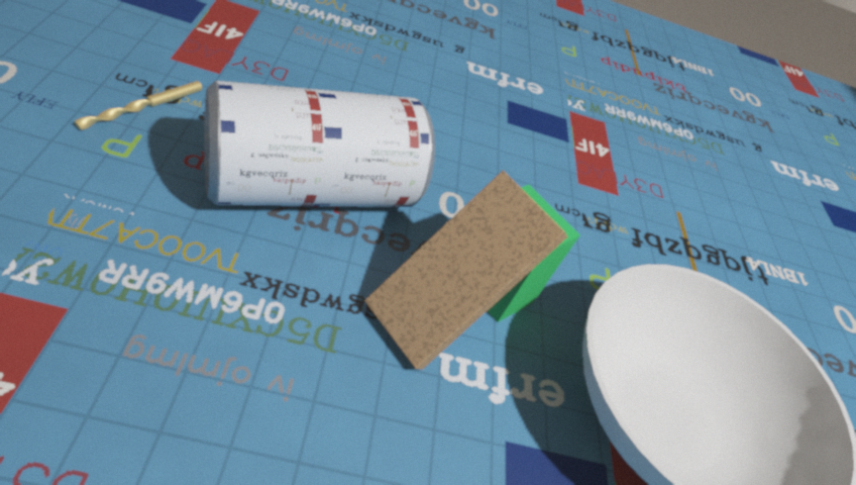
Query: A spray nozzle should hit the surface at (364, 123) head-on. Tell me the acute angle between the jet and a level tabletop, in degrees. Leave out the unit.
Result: 67
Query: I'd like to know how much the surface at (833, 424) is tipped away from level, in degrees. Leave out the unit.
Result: 73
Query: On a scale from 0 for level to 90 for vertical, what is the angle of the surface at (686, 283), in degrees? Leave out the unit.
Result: 73
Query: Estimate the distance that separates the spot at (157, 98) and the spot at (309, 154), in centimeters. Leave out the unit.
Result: 13.2
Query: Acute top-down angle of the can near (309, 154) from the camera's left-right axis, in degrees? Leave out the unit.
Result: 16
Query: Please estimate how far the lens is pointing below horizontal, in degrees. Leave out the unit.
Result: 45
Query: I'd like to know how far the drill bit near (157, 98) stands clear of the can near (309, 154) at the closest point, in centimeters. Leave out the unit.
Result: 5.2
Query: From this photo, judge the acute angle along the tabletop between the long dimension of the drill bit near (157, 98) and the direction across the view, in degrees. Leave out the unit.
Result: 51
